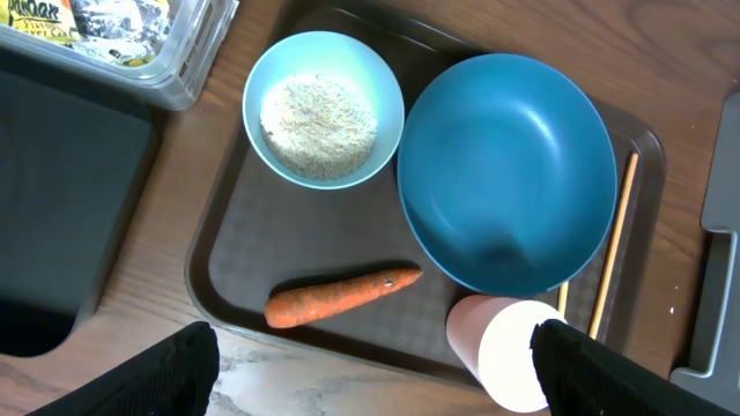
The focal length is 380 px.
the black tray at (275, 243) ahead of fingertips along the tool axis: 0.195 m.
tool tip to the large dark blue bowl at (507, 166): 0.300 m.
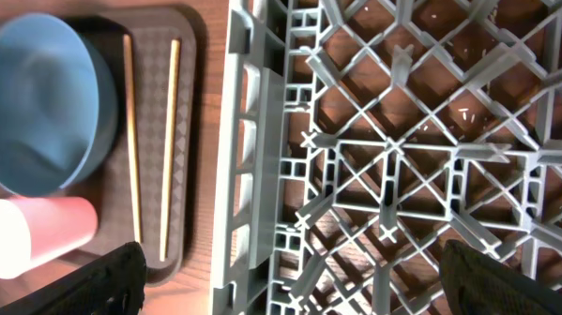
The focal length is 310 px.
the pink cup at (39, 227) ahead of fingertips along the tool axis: 0.167 m.
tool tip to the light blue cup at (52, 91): 0.436 m.
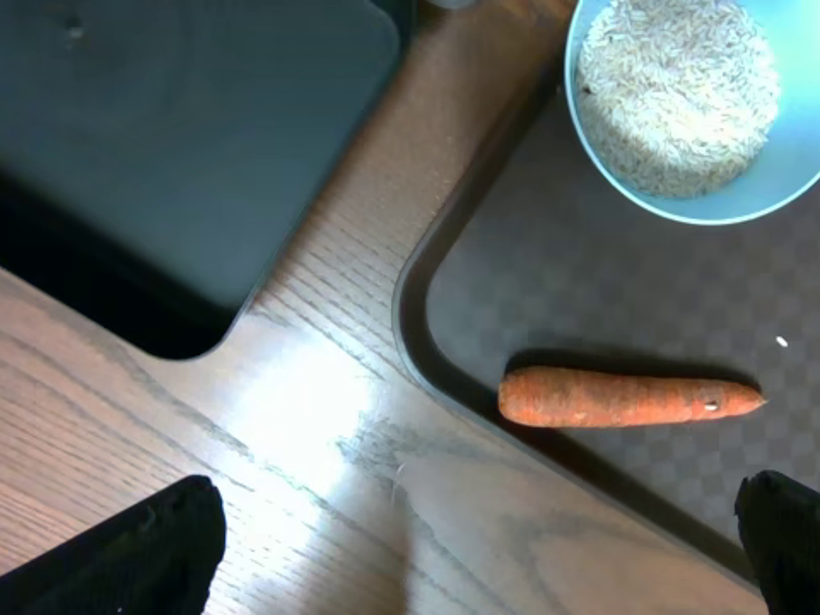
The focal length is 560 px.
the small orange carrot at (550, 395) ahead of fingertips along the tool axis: 0.138 m.
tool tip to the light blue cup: 0.243 m.
